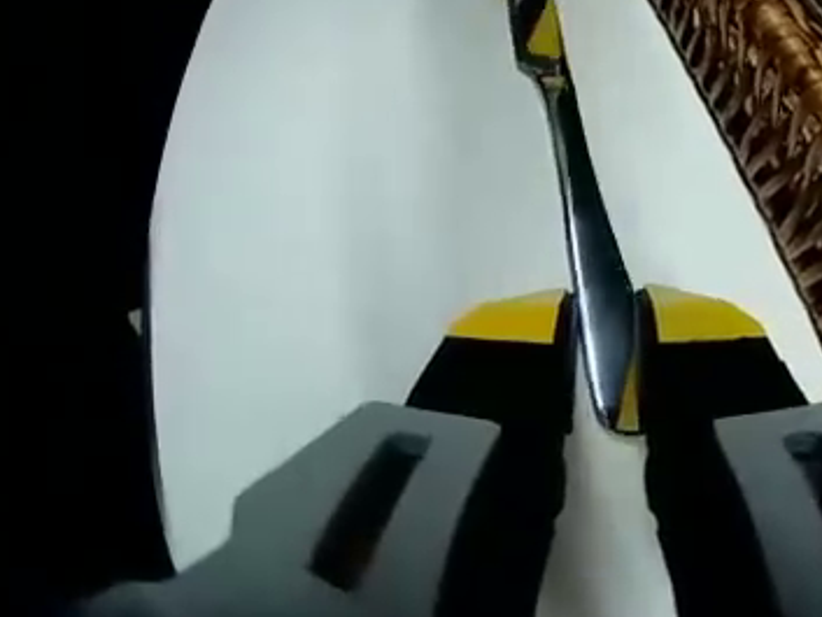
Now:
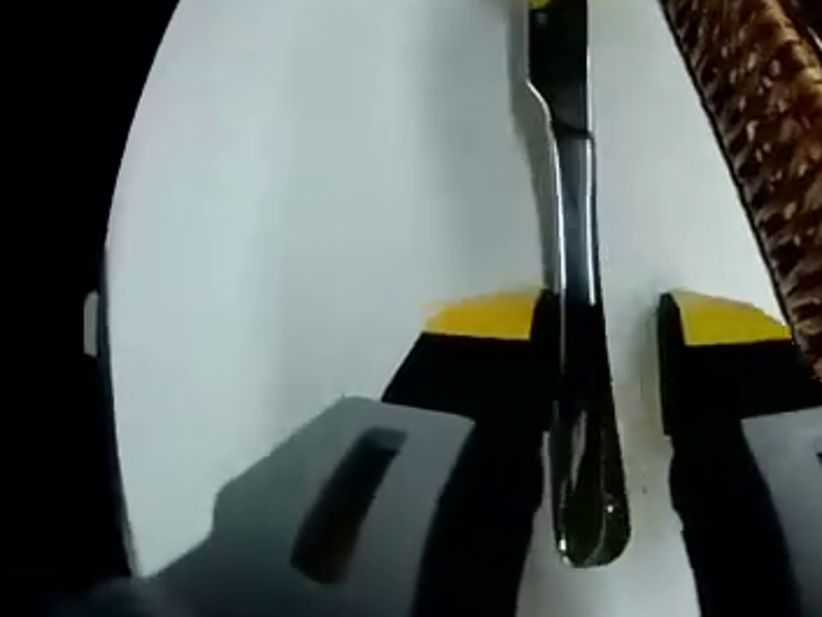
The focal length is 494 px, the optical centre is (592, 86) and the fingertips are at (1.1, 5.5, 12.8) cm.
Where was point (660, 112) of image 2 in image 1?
[630, 50]
